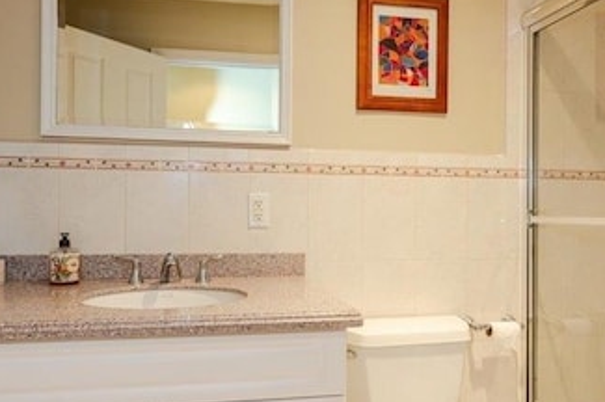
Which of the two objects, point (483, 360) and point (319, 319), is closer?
point (319, 319)

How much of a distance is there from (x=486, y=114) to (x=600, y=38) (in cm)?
49

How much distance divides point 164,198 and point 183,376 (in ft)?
2.31

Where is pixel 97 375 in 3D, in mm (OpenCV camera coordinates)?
(-427, 362, 1027)

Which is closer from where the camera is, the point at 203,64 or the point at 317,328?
the point at 317,328

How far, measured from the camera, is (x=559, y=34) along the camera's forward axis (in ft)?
6.24

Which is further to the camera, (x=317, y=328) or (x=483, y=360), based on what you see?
(x=483, y=360)

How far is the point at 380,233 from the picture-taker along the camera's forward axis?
1.79 m

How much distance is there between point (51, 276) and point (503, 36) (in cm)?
176

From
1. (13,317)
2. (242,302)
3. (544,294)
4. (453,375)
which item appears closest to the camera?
(13,317)

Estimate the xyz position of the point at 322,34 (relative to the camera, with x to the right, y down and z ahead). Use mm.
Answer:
(65, -566, 1755)

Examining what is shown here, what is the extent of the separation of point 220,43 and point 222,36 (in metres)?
0.03

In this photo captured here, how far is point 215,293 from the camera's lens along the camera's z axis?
1.49m

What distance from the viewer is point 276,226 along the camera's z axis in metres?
1.71

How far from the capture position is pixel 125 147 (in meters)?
1.60

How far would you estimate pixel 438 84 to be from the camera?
1846 mm

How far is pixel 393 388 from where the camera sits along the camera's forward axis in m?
1.57

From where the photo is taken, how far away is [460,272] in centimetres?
186

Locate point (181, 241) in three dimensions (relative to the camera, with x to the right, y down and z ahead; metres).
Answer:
(-0.40, 0.13, 1.63)

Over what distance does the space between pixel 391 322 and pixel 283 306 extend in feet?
1.94

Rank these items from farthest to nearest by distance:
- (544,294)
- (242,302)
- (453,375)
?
(544,294) → (453,375) → (242,302)

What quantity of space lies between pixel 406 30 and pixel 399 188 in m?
0.55

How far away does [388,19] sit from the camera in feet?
5.91
